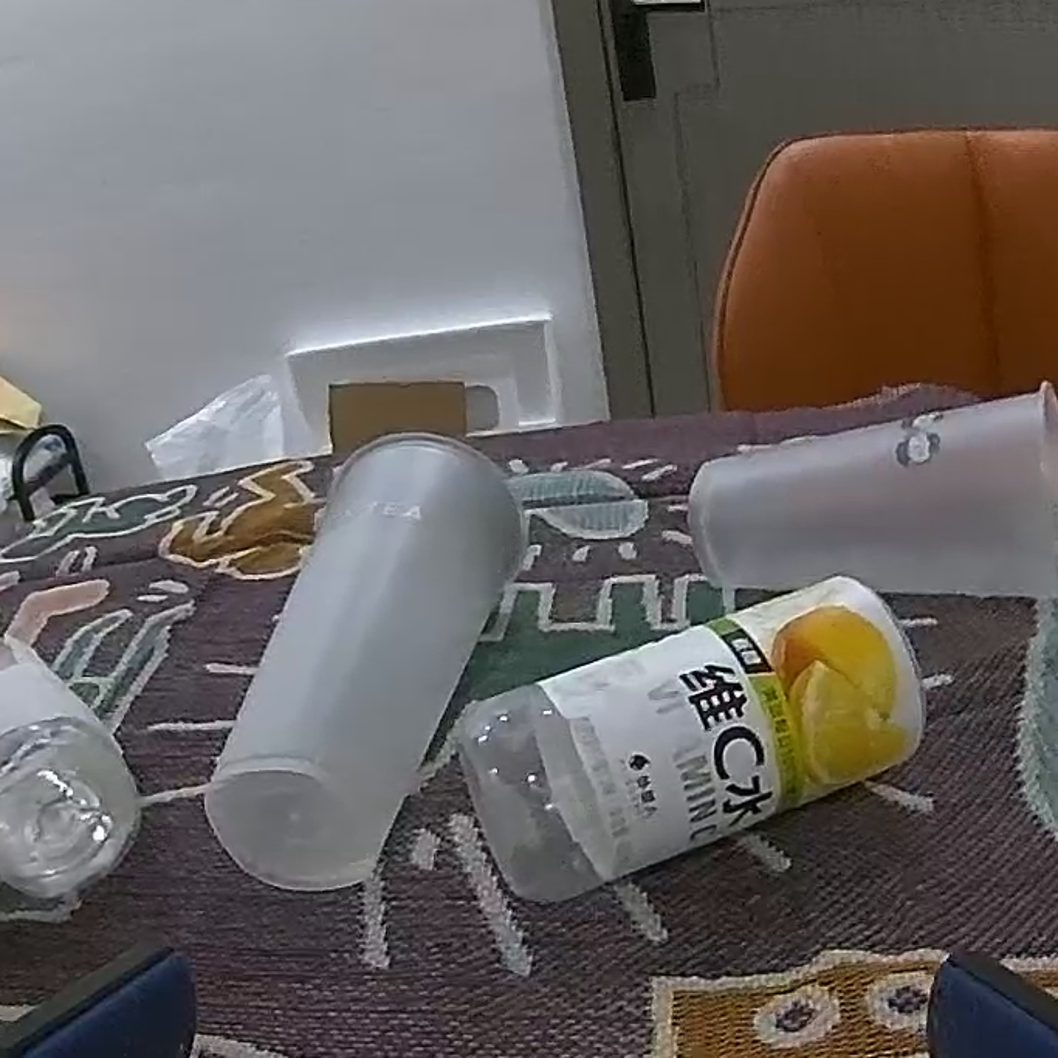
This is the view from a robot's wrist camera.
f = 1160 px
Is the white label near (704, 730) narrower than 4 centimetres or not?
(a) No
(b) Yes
(a) No
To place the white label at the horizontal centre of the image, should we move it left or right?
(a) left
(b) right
(a) left
